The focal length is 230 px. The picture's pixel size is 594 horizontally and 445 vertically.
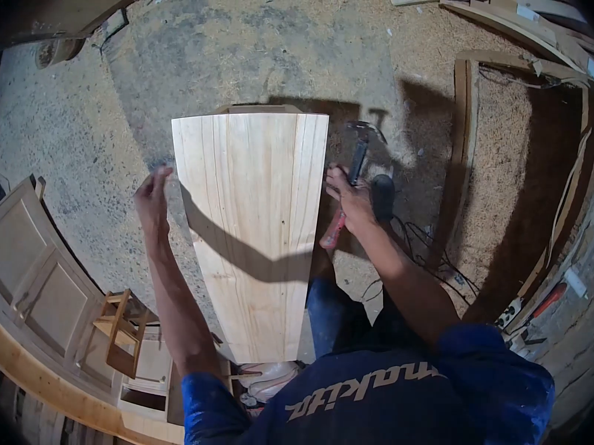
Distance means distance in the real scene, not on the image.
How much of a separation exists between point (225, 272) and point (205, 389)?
14.16 inches

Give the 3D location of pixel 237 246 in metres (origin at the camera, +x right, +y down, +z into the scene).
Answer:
(-0.144, 0.059, 0.540)

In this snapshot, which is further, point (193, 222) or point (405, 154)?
point (405, 154)

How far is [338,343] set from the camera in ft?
1.818

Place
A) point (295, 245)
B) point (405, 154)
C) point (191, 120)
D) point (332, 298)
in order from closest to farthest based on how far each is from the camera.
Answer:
point (191, 120) < point (295, 245) < point (332, 298) < point (405, 154)

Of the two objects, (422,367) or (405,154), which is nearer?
(422,367)

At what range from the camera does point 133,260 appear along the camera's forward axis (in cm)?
107.8

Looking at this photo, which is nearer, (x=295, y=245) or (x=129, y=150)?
(x=295, y=245)

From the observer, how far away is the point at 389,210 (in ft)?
3.273

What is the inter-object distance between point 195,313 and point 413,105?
1066 millimetres

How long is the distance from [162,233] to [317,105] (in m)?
0.700

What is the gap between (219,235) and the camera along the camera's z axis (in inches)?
20.22

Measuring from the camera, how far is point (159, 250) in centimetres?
35.3

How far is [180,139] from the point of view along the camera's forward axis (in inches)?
14.88

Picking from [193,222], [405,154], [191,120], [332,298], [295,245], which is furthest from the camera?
[405,154]

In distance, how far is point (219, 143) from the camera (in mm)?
396

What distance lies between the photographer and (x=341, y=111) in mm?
790

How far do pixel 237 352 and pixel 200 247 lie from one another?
25.76 inches

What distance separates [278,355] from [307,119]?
3.266 ft

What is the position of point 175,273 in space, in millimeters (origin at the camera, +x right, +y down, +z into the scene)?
(-220, 93, 364)

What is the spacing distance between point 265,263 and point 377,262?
29.4 centimetres

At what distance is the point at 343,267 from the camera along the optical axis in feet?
4.273

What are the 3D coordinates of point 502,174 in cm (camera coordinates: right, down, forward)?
(102.6, -23.3, 76.8)
